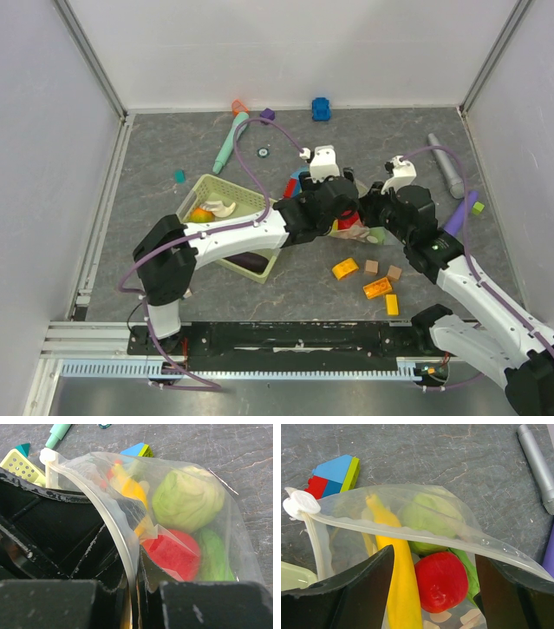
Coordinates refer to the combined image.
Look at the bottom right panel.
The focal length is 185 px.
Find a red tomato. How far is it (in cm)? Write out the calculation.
Position in the image: (441, 580)
Edge pixels: (437, 552), (447, 609)
Span in the image = √((447 − 437)² + (609 − 552)²) = 58 px
Real span ≈ 6.9 cm
Depth = focal length × real span ÷ span in the image = 185 × 6.9 ÷ 58 = 22.0 cm
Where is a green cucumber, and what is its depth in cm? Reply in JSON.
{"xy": [467, 571], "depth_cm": 25.9}
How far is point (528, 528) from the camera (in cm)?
41.3
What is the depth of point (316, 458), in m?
0.289
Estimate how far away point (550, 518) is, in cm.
44.4
